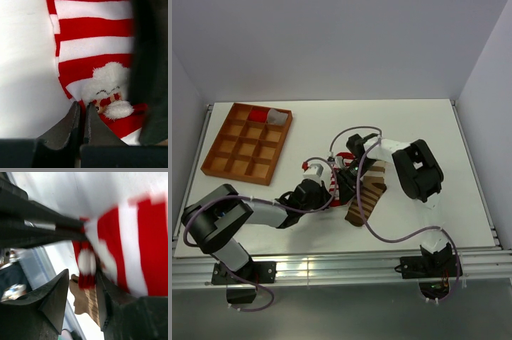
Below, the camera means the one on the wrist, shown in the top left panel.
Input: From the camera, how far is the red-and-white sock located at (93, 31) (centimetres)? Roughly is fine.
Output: 15
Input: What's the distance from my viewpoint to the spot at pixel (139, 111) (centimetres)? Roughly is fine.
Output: 16
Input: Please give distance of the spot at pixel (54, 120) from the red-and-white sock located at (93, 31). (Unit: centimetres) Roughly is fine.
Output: 8
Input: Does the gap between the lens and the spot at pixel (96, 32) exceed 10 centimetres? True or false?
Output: True
